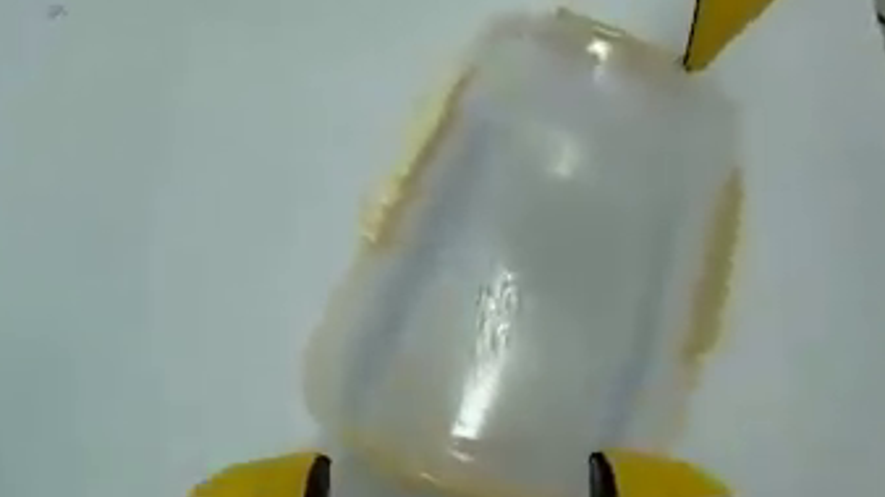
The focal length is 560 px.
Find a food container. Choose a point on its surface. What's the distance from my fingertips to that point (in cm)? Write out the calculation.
Where the fingertips would meet: at (478, 412), depth ≈ 12.4 cm
Food container: at (519, 323), depth ≈ 23.2 cm
Forward = object depth - fingertip depth = 23.2 - 12.4 = 10.8 cm
Right of the fingertips ≈ 1.6 cm
Down from the fingertips ≈ 0.2 cm
Distance = √(forward² + right² + down²) = √(10.8² + 1.6² + 0.2²) = 10.9 cm
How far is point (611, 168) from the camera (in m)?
0.269
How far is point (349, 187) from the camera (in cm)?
25.9
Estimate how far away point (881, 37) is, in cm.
34.3
